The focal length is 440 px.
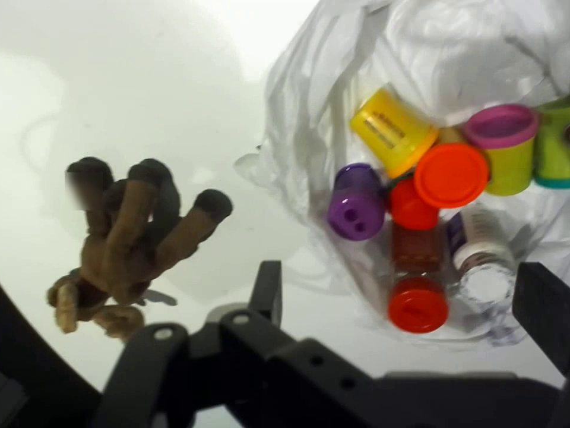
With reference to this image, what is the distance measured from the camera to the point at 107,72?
0.39 m

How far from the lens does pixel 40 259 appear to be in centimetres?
53.5

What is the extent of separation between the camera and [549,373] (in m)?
0.47

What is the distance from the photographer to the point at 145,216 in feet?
1.31

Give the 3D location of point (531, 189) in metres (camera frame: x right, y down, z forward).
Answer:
(0.208, -0.021, 0.354)

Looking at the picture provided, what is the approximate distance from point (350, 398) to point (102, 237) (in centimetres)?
40.5

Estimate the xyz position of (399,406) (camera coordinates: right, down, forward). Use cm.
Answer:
(2.0, 3.4, 7.4)

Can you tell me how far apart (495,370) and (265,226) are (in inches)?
12.34

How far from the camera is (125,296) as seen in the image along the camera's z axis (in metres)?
0.39

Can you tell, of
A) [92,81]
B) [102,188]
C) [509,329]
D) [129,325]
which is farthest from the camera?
[129,325]

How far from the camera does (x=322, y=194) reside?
1.155ft

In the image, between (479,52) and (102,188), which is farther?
(102,188)

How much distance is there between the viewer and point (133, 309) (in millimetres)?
483

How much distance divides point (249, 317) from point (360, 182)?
252mm

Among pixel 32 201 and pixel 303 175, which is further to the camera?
pixel 32 201

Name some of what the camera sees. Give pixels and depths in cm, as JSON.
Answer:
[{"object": "white bottle", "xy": [485, 261], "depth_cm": 31.0}, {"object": "yellow tub", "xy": [389, 130], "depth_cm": 31.5}, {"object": "pink-lidded tub", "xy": [503, 145], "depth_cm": 29.5}, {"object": "red-capped bottle", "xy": [418, 306], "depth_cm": 30.8}, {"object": "green tub", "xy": [566, 142], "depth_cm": 29.2}, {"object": "orange-lidded tub", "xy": [451, 175], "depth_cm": 31.1}]

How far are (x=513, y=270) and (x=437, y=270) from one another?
5.5 cm

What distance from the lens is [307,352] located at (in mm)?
94
